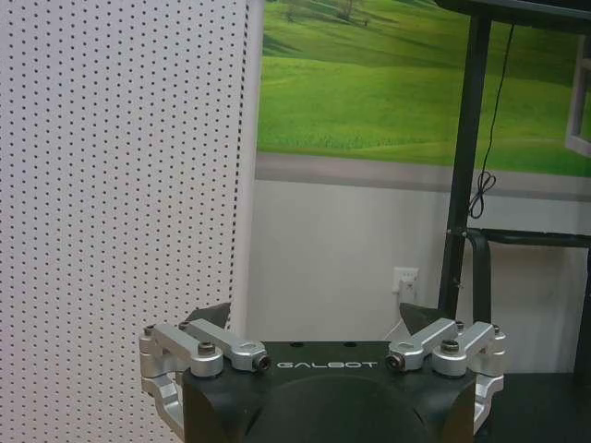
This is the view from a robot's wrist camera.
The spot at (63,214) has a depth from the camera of 56.8 centimeters.
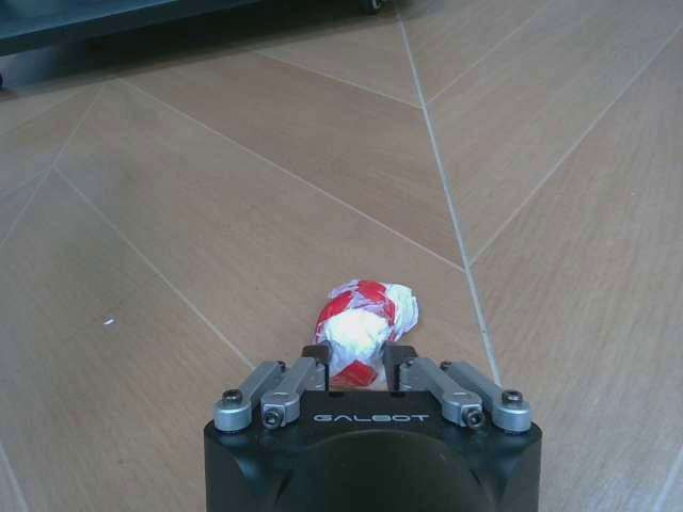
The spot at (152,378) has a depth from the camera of 27.5 centimeters.
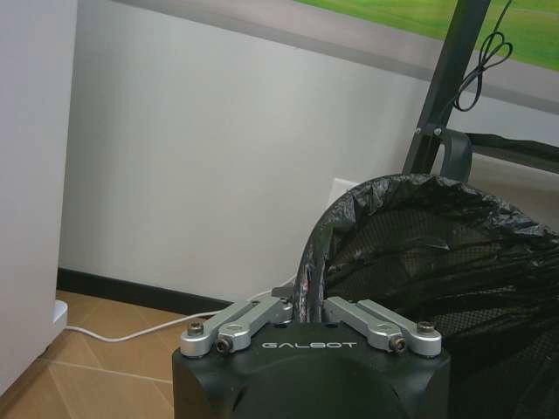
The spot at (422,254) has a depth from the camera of 26.2 centimeters.
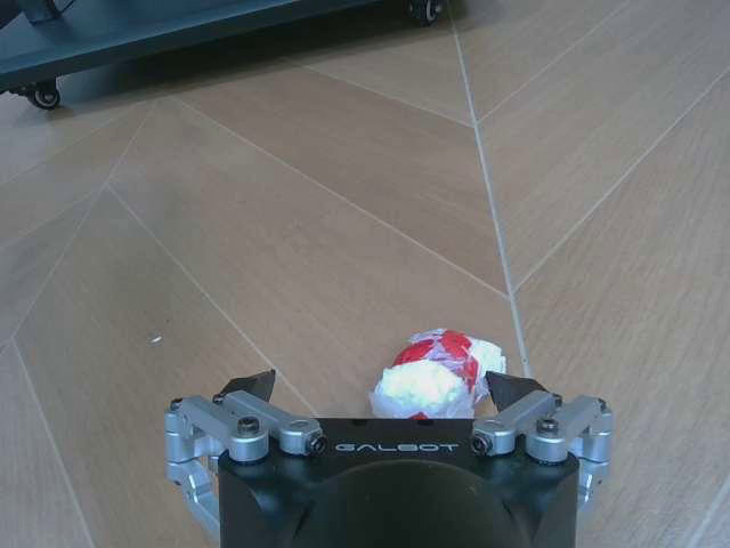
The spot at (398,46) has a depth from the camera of 55.7 centimeters.
